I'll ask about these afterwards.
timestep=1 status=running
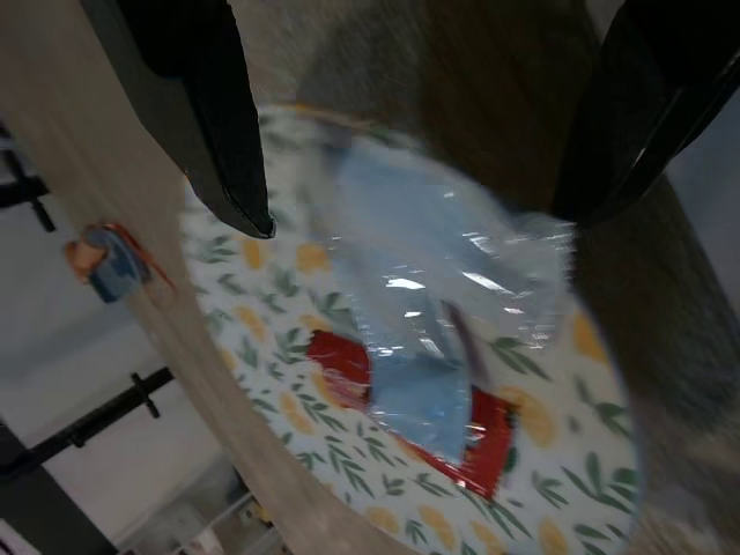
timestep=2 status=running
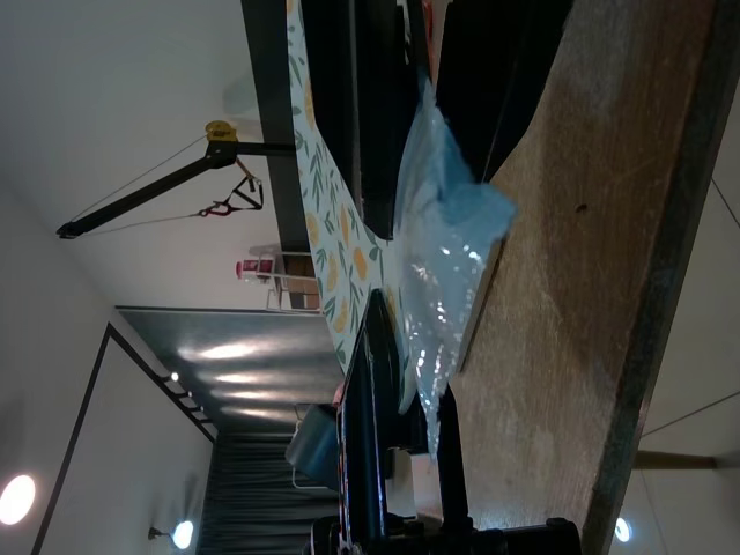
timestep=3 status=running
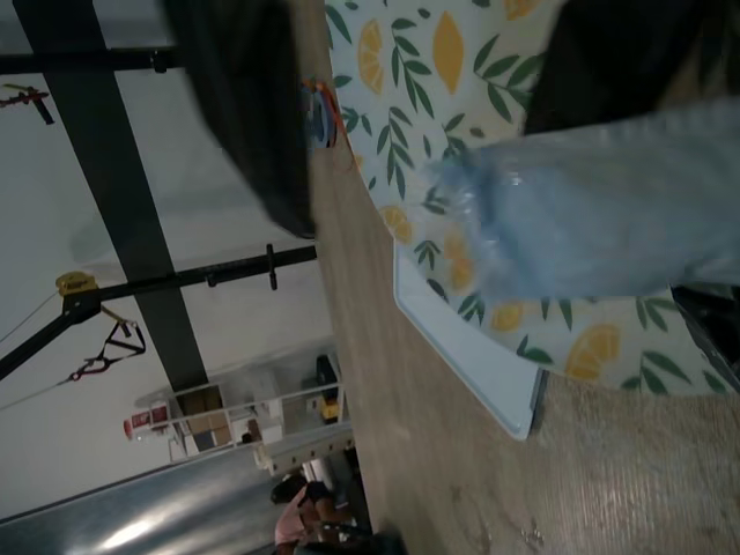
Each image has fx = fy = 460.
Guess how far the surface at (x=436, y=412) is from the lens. roughly 0.398 metres
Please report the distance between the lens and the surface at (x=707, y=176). roughly 0.066 metres
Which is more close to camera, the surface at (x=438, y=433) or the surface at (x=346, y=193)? the surface at (x=438, y=433)
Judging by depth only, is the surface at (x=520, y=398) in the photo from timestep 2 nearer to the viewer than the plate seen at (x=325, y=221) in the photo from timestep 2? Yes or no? no
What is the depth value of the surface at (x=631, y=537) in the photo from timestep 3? roughly 0.211 metres
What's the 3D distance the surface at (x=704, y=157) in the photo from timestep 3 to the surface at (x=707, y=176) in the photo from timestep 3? roughly 0.003 metres
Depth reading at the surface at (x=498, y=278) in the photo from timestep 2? roughly 0.263 metres
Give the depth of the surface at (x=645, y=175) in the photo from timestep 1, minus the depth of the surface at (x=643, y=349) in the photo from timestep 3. -0.036 metres
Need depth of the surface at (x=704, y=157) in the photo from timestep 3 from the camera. roughly 0.066 metres
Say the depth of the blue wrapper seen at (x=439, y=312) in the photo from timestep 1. roughly 0.143 metres
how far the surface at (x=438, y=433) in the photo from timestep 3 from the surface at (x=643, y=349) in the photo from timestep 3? roughly 0.308 metres
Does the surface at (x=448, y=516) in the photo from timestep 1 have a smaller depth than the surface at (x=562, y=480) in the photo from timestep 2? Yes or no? no
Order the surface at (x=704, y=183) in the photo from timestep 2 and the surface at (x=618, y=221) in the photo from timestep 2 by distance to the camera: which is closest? the surface at (x=704, y=183) in the photo from timestep 2
